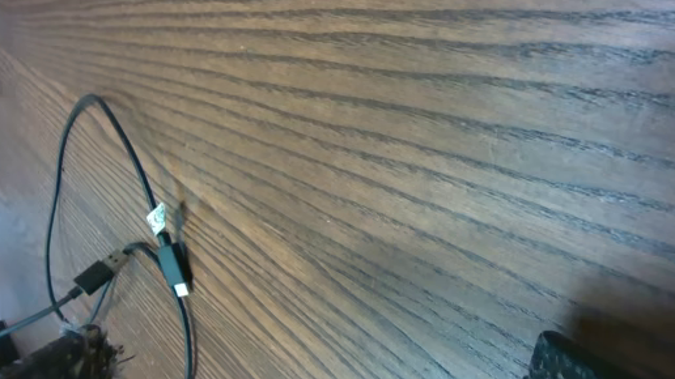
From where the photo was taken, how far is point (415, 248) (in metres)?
0.128

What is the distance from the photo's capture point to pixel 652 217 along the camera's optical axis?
0.297 feet

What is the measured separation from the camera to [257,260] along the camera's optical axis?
0.588 feet

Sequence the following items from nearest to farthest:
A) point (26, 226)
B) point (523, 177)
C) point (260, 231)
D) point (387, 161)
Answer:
point (523, 177), point (387, 161), point (260, 231), point (26, 226)

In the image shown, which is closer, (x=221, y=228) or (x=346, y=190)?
(x=346, y=190)

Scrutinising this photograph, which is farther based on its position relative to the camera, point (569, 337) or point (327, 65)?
point (327, 65)

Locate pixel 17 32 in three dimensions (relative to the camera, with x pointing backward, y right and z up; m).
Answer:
(-0.365, -0.282, 0.139)

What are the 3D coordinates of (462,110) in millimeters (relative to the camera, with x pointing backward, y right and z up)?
(-115, 33, 21)

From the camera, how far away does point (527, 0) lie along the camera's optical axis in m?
0.102

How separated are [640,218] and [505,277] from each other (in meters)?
0.034

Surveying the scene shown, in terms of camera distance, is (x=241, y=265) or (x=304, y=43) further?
(x=241, y=265)

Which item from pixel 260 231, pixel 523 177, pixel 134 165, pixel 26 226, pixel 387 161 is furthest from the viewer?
pixel 26 226

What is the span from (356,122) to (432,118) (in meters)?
0.027

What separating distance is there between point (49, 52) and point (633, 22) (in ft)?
1.216

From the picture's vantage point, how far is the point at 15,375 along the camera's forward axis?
6.7 cm

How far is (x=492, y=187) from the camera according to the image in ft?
0.367

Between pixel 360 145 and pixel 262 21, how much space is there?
0.216 ft

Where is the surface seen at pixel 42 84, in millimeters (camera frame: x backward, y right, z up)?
(-338, -240, 86)

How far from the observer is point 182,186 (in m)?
0.212

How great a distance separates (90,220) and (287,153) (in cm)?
21.3

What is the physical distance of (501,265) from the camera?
0.368 ft

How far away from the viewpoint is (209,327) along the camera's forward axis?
20.9 centimetres

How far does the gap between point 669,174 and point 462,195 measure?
0.045m
